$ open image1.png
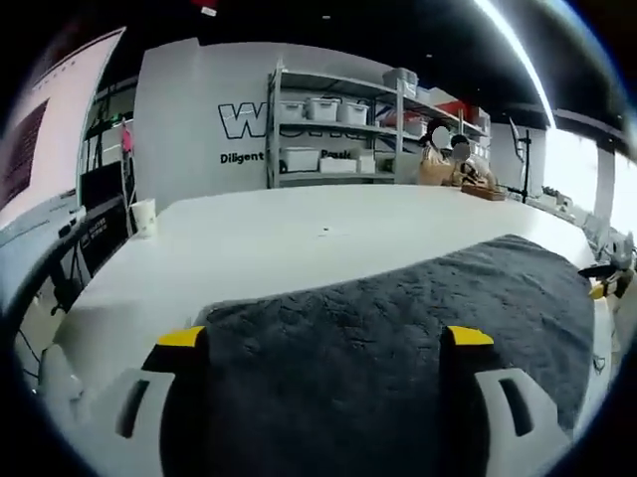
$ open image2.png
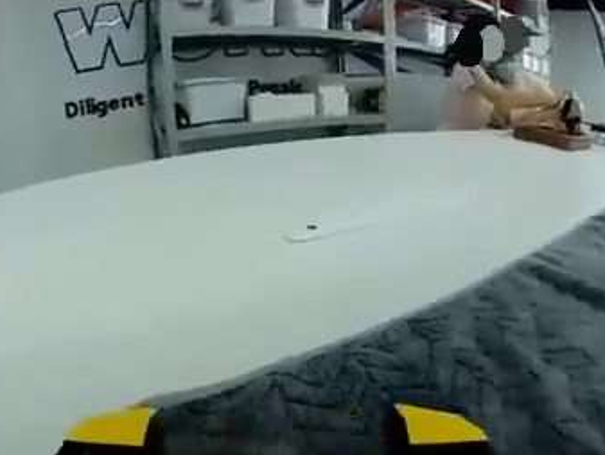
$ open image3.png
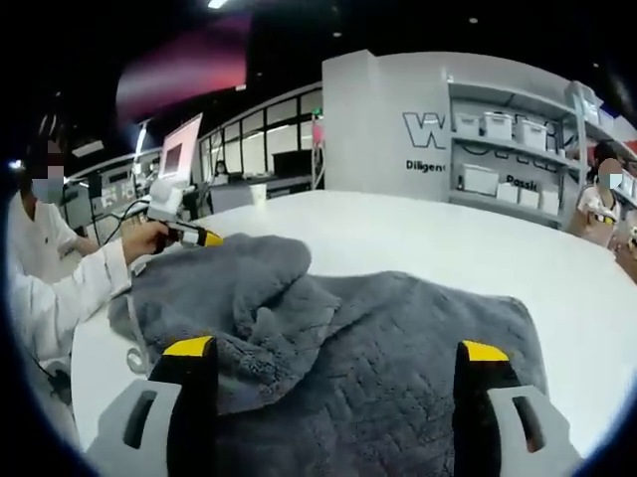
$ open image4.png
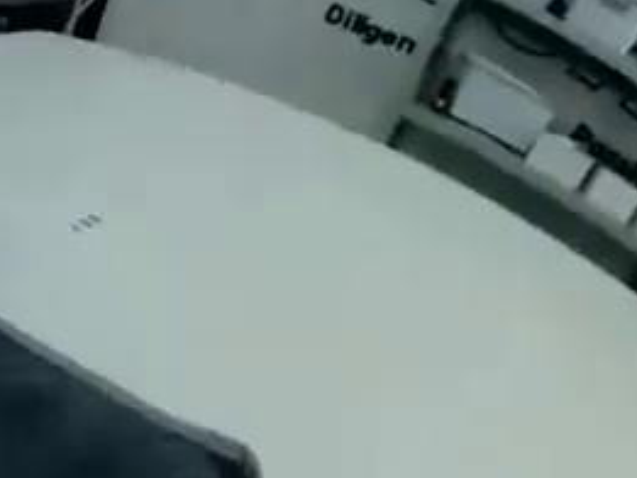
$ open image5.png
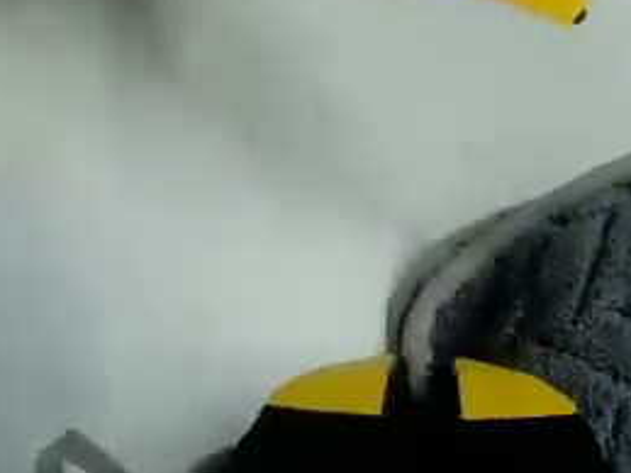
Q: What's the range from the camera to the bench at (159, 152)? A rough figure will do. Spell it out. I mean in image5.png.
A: fourteen centimetres
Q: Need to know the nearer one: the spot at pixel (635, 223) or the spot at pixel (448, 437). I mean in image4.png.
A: the spot at pixel (448, 437)
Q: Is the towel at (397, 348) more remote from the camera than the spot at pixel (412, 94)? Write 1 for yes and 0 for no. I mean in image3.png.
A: 0
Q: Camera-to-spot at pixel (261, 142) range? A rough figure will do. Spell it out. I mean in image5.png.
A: fifteen centimetres
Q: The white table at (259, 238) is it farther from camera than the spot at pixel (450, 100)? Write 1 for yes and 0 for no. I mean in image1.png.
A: 0
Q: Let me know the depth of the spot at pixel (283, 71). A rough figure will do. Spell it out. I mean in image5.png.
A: seventeen centimetres
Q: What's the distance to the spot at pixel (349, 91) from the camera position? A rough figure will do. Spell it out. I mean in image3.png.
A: two hundred twenty-eight centimetres
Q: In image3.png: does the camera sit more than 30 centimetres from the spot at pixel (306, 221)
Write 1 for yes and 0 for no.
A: 1
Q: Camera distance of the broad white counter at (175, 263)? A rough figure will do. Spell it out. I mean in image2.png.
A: thirty-two centimetres
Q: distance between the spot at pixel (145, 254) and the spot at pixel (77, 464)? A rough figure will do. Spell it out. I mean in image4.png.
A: eighteen centimetres
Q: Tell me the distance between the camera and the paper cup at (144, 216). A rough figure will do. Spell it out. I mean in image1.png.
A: thirty-six centimetres
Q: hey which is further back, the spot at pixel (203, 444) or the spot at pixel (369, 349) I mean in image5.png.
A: the spot at pixel (369, 349)
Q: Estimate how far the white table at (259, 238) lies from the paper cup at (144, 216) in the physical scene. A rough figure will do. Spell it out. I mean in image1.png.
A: thirty-one centimetres
